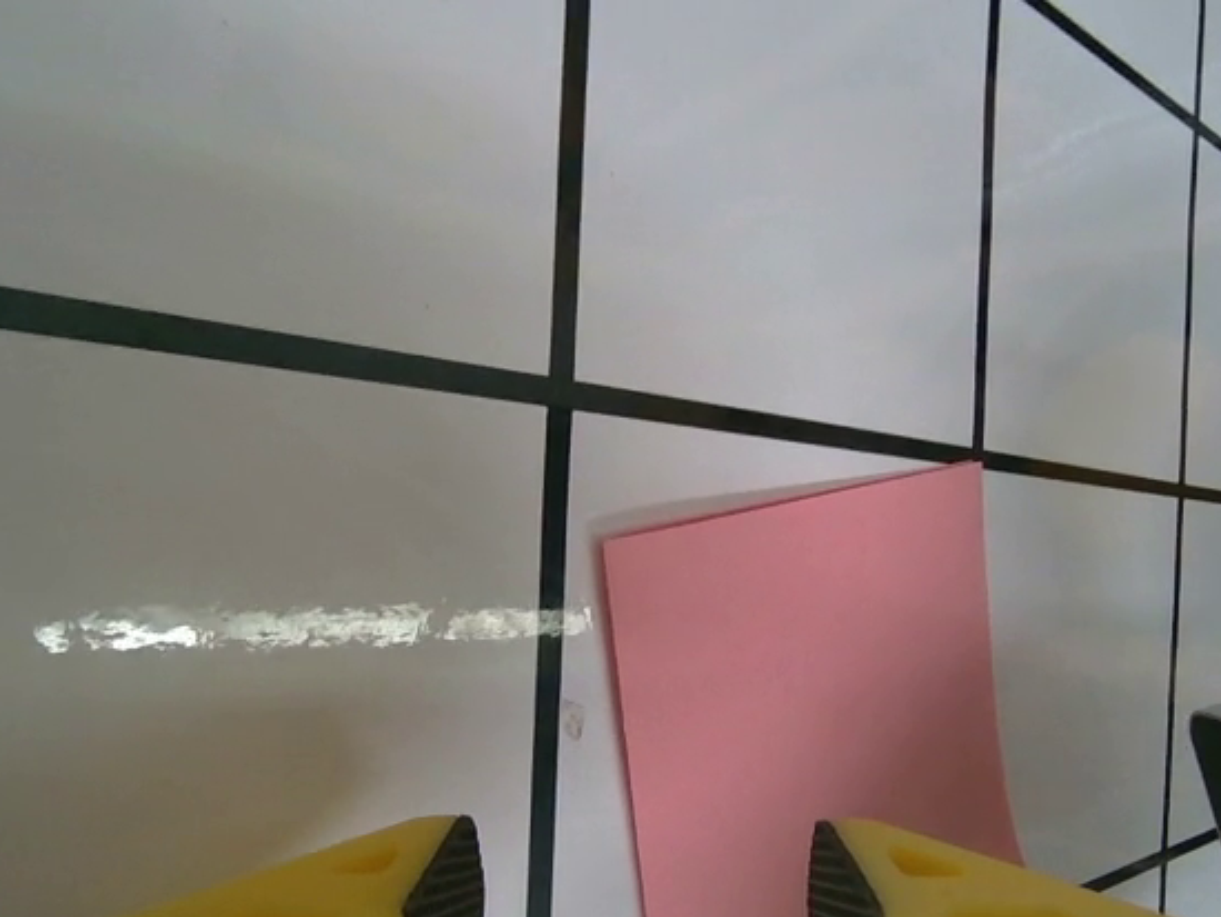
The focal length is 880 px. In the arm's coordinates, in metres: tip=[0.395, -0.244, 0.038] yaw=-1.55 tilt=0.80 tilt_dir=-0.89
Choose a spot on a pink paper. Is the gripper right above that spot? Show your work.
Pink paper: at (802, 649)
Spot straight below the gripper: (511, 797)
Gap right in the picture ~ 0.055 m
Gap up in the picture ~ 0.015 m
Picture right, in the arm's axes = (cos(yaw), sin(yaw)) = (cos(-1.55), sin(-1.55)) = (0.021, -1.000)
Picture up, in the arm's axes = (-sin(yaw), cos(yaw)) = (1.000, 0.021)
Move = gap right * picture right + gap up * picture up = 0.055 * (0.021, -1.000) + 0.015 * (1.000, 0.021) = (0.016, -0.055) m
Goal = tip + move = (0.395, -0.244) + (0.016, -0.055) = (0.411, -0.299) m
Length of the move = sqrt(0.016**2 + (-0.055)**2) = 0.057 m
Lined up (within 0.02 m)? 0.057 >= 0.02, so no
